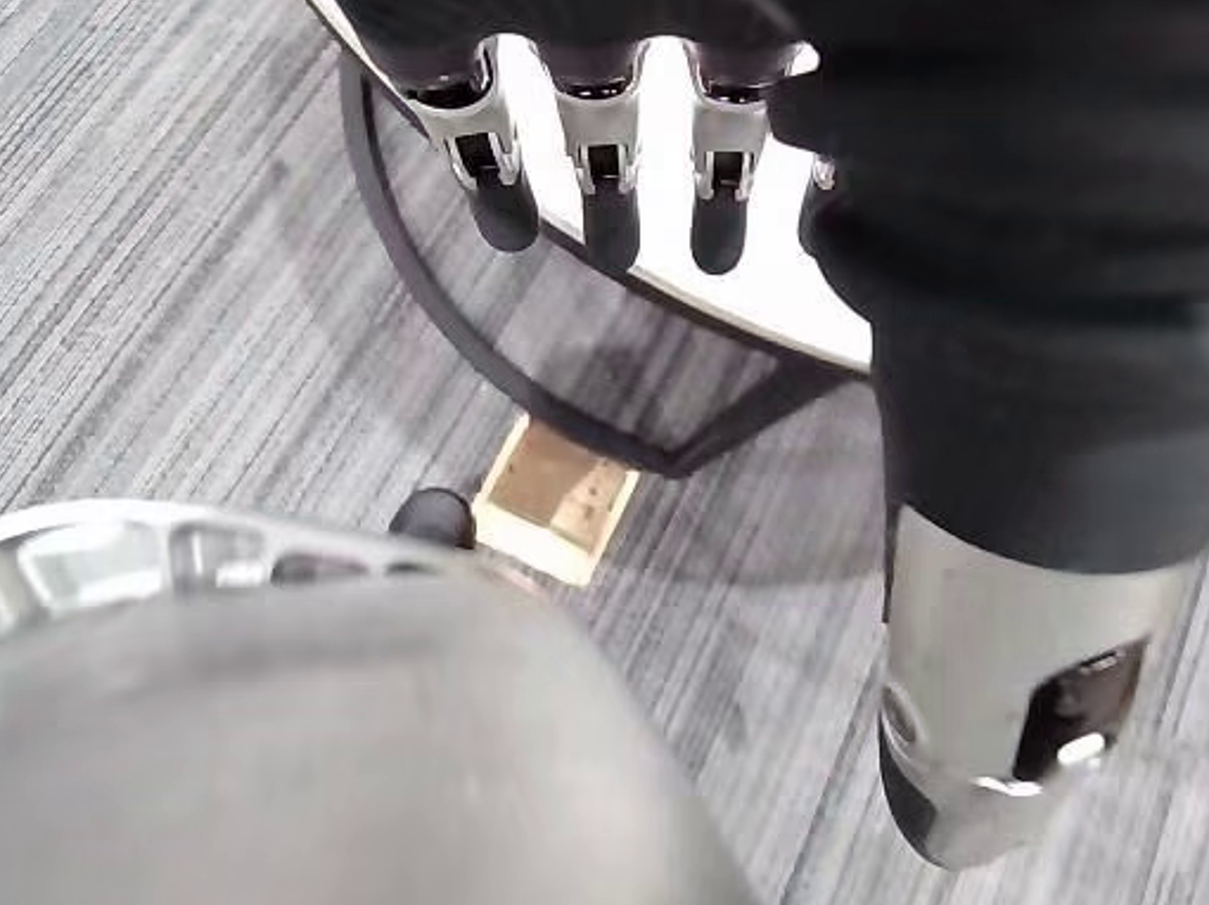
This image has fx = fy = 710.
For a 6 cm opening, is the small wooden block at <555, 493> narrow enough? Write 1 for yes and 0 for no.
0

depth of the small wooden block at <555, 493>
61.0 cm

